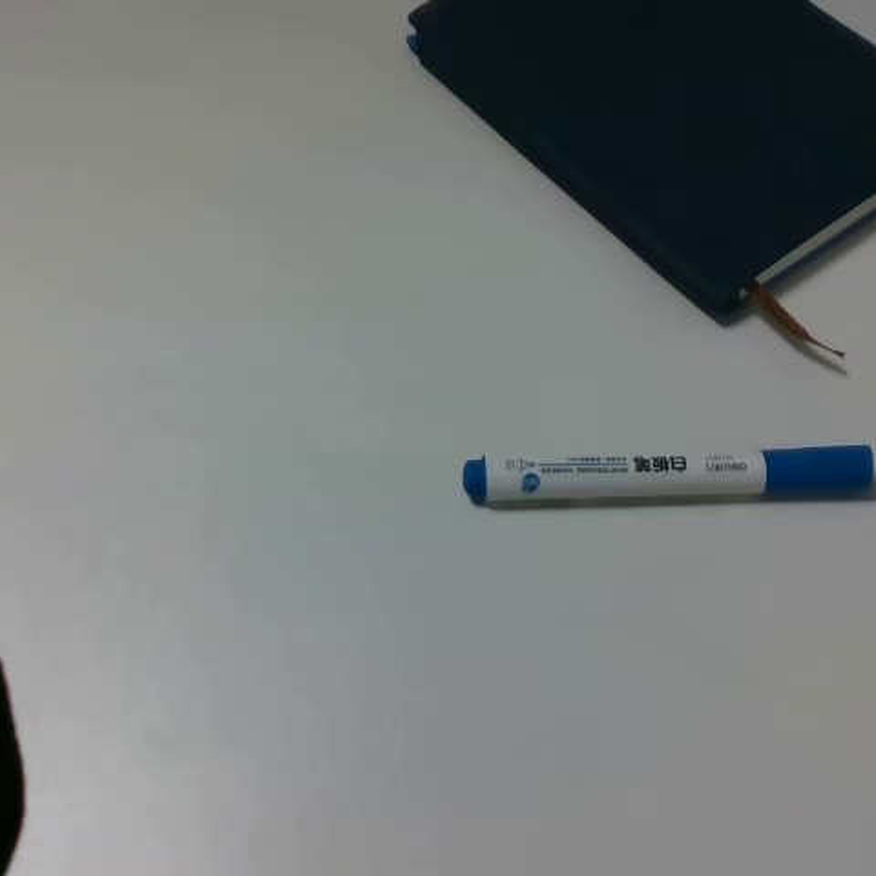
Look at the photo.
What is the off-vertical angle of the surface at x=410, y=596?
roughly 90°
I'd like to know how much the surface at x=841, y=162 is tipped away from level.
roughly 2°
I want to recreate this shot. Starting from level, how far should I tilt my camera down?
roughly 56°
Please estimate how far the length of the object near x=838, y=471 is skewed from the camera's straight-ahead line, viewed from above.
roughly 86°
